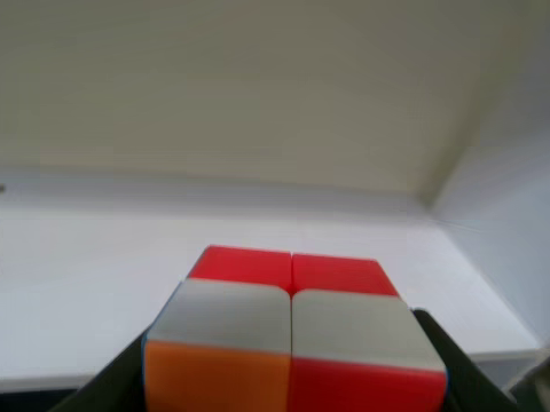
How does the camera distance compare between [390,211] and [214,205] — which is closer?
[214,205]

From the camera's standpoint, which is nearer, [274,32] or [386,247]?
[274,32]

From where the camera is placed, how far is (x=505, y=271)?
1.265 ft

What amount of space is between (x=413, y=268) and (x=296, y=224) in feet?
0.403

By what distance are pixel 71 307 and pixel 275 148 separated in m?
0.252

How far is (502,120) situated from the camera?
42.0 centimetres

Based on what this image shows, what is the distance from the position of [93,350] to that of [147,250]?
0.096 m

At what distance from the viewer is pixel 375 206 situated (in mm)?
457

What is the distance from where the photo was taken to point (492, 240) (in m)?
0.407

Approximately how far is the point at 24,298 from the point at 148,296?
0.265 ft

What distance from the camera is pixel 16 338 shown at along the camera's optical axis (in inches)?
8.67

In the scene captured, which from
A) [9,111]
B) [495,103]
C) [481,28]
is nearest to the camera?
[9,111]

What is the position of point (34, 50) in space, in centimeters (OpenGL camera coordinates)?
(-20.3, 13.1, -30.7)

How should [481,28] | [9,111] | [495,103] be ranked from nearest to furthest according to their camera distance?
[9,111]
[481,28]
[495,103]

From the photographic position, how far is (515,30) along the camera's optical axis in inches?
15.70

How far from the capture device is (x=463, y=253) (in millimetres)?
427

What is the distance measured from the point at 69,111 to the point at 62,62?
0.044 metres

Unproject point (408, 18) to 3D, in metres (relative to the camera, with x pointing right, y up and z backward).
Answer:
(0.130, 0.183, -0.373)

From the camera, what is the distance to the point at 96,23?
1.015 feet

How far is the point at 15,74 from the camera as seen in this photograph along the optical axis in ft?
1.027

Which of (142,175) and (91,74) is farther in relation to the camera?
(142,175)

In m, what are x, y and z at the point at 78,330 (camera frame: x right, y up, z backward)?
(-0.127, -0.080, -0.235)

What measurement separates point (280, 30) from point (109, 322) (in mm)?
287
